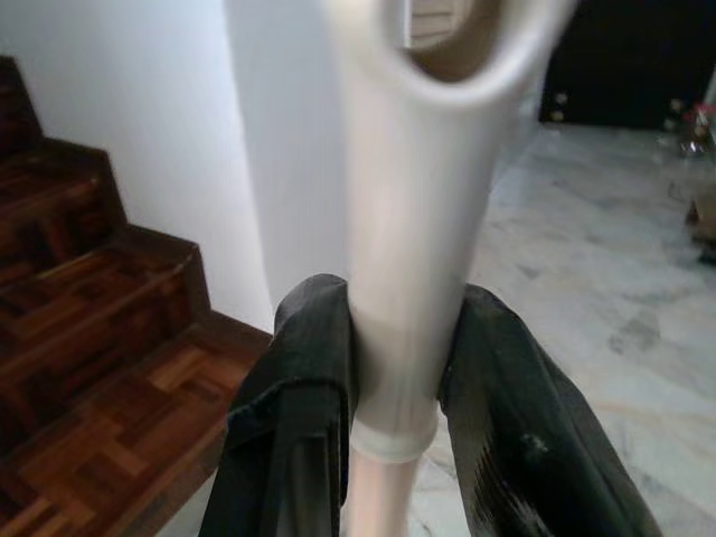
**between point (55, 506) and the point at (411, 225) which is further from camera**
Point (55, 506).

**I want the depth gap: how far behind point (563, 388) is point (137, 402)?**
73.4 cm.

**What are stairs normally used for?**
They are used for walking up or down between different levels.

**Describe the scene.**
A black gripper holds a pale, pole-like object with a hole near its top. Brown wooden steps run up beside a white wall on the left. A light marble-look floor stretches toward a dark area at the back.

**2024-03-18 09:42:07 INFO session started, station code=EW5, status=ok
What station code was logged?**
The logged station code is EW5.

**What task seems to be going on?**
Gripping a pale pole or handle

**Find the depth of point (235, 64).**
61.9 cm.

